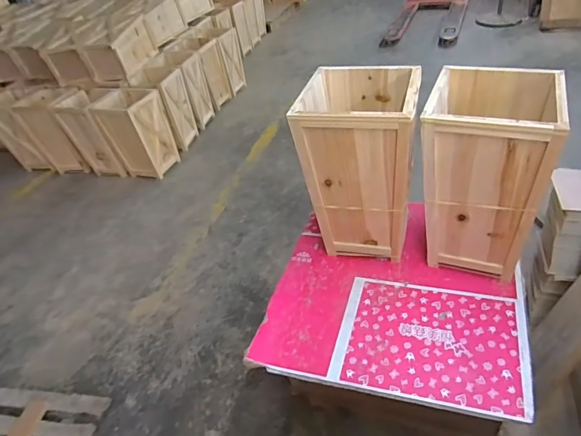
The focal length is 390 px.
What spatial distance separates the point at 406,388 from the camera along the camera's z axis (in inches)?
31.25

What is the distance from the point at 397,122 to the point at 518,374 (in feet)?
1.859

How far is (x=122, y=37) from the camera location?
2.267 metres

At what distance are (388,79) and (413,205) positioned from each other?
402 mm

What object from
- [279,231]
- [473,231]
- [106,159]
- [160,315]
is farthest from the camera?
[106,159]

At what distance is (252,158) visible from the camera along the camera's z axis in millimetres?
2306

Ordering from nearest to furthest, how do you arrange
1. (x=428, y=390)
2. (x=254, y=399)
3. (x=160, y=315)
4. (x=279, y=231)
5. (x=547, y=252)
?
1. (x=428, y=390)
2. (x=547, y=252)
3. (x=254, y=399)
4. (x=160, y=315)
5. (x=279, y=231)

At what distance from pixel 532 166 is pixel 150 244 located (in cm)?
162.2

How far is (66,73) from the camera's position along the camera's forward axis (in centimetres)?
234.5

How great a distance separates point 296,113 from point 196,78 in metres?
1.911

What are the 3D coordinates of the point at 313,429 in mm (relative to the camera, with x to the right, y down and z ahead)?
(74, 603, 1151)

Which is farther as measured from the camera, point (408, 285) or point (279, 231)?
point (279, 231)

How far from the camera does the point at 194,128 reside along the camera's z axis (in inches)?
98.93

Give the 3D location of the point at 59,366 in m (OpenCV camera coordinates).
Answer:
(-0.770, 0.499, 1.480)

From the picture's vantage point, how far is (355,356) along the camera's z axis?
867 millimetres

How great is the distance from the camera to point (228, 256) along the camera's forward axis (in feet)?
5.679

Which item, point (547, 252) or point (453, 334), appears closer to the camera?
point (453, 334)

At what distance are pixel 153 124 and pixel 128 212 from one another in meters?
0.476

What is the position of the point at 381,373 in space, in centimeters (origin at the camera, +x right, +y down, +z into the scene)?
(19.9, 32.9, 82.8)

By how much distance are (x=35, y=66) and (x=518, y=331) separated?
8.886 feet

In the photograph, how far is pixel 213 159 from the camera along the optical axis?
7.770 ft

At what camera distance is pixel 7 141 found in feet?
7.889

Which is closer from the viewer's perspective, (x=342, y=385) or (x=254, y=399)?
(x=342, y=385)
